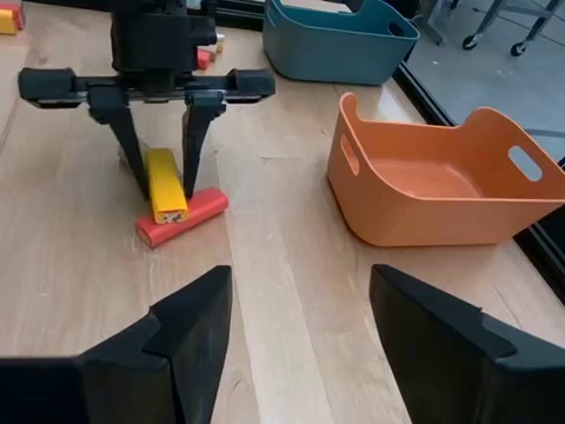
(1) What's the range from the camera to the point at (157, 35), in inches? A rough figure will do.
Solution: 10 inches
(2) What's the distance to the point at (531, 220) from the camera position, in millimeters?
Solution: 346 millimeters
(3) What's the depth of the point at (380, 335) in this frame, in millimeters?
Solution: 98 millimeters
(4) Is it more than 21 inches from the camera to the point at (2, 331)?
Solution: no
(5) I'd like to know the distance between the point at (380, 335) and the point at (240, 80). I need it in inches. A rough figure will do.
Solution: 9 inches
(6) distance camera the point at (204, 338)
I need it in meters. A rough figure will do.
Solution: 0.08 meters
